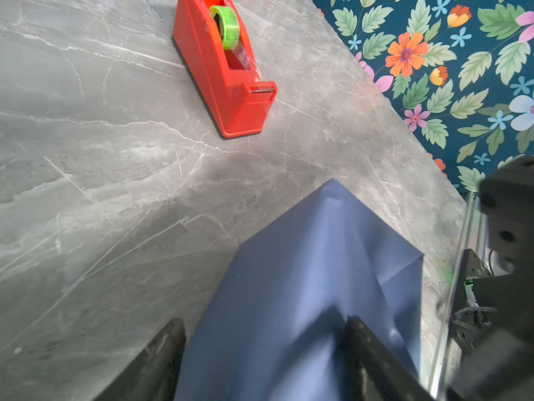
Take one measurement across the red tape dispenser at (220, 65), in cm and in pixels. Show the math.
Physical span ≈ 7.6 cm
Edge pixels: (193, 79), (251, 50)
Span in pixels = √((251 − 193)² + (79 − 50)²) = 65 px
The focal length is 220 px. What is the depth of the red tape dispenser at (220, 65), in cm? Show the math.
Depth = focal length × physical span ÷ span in pixels = 220 × 7.6 ÷ 65 = 25.7 cm
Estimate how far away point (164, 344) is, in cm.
7.9
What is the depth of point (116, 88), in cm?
23.3
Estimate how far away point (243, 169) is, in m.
0.269
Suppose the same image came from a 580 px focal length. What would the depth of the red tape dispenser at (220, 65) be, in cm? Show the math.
Depth = focal length × physical span ÷ span in pixels = 580 × 7.6 ÷ 65 = 67.8 cm
